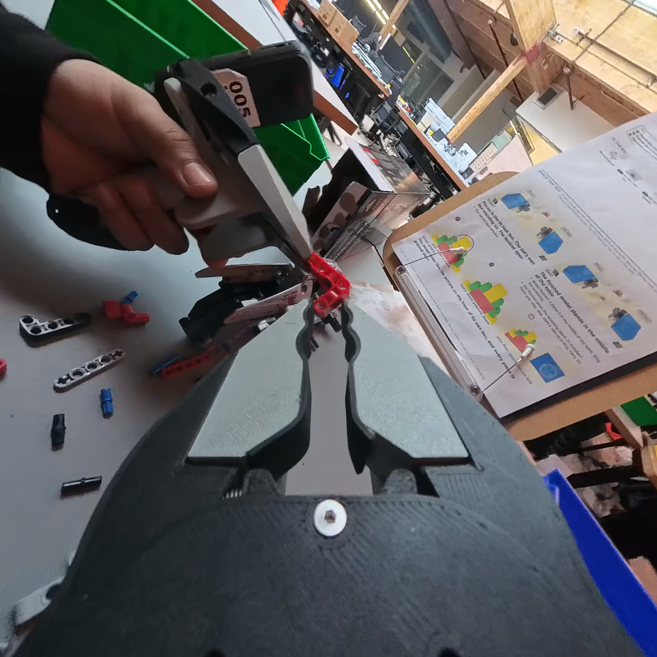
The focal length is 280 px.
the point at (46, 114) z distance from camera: 14.8 centimetres.
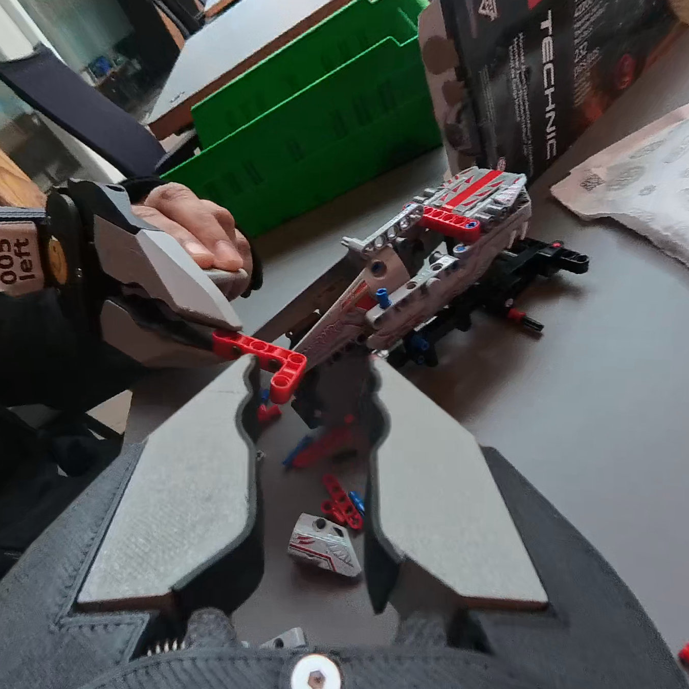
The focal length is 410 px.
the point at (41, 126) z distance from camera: 387.2 centimetres.
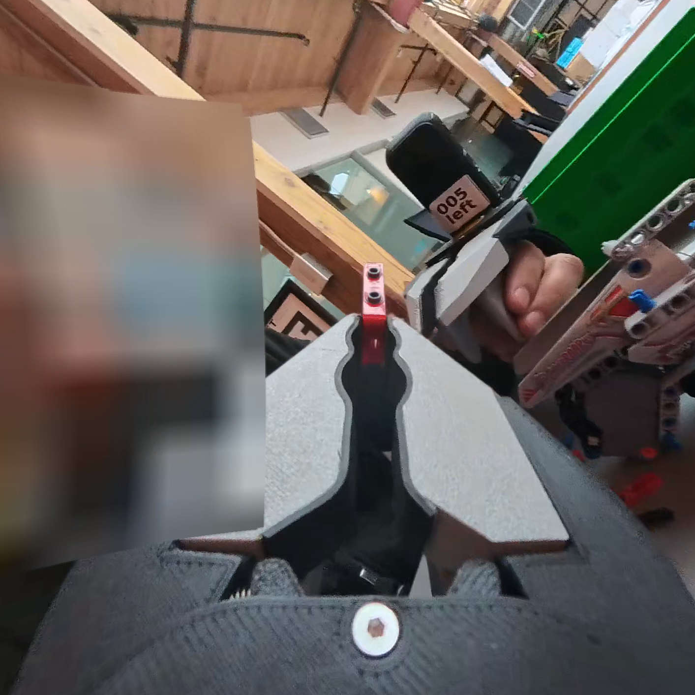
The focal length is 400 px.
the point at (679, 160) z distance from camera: 31.6 centimetres.
